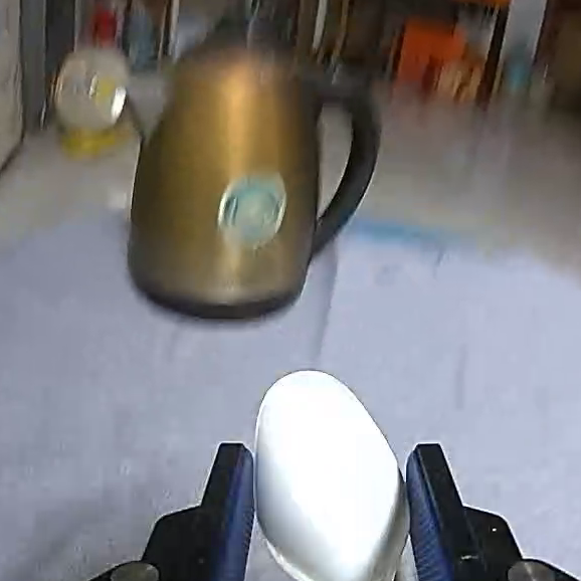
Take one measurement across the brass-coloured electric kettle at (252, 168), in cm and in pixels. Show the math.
Real span ≈ 24.8 cm
Edge pixels: (198, 316), (292, 62)
Span in pixels = √((292 - 198)² + (316 - 62)²) = 271 px
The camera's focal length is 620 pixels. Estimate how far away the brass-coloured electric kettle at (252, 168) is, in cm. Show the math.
Distance = focal length × real span / span in pixels = 620 × 24.8 / 271 = 56.7 cm
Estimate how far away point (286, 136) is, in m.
0.541
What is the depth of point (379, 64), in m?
3.983
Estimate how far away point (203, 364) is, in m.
0.520
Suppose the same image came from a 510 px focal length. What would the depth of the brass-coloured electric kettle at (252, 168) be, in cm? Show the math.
Distance = focal length × real span / span in pixels = 510 × 24.8 / 271 = 46.7 cm
